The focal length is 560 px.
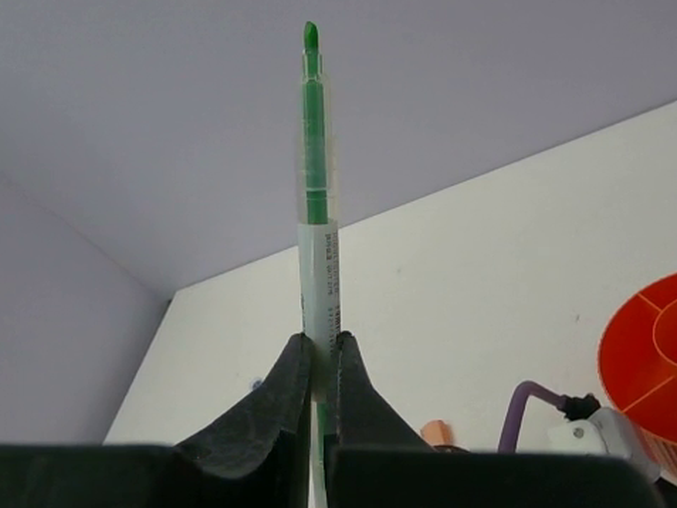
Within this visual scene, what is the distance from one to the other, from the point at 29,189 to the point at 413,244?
2.362ft

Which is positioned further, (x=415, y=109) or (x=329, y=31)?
(x=415, y=109)

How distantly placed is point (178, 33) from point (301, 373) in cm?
73.3

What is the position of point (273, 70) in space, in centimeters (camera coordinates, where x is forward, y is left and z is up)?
(75.7, 8.7, 24.6)

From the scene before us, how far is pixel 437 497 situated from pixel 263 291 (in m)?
0.947

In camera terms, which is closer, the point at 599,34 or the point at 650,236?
the point at 650,236

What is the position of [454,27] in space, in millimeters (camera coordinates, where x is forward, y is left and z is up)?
(669, -138, 269)

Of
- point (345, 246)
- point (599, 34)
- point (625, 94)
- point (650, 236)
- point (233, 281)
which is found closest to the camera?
point (650, 236)

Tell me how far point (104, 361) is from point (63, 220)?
0.282m

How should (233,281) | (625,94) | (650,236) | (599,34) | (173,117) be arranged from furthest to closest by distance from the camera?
(233,281)
(173,117)
(625,94)
(599,34)
(650,236)

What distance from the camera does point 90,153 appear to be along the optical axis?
0.933 metres

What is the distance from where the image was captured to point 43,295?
100.5cm

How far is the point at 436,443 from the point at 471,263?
249 millimetres

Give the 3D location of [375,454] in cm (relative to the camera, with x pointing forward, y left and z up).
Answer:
(3.3, -0.2, -1.2)

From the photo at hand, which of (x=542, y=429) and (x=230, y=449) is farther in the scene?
(x=542, y=429)

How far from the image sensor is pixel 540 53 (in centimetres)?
67.2

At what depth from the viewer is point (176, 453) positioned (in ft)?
0.117

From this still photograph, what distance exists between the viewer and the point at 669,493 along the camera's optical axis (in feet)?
1.182

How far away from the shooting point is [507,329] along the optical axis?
60.3 cm

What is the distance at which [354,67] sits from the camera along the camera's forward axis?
2.401 feet

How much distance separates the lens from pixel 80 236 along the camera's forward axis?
1.102 metres

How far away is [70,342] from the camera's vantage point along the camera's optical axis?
3.338 feet

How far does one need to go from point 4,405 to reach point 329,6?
789 mm
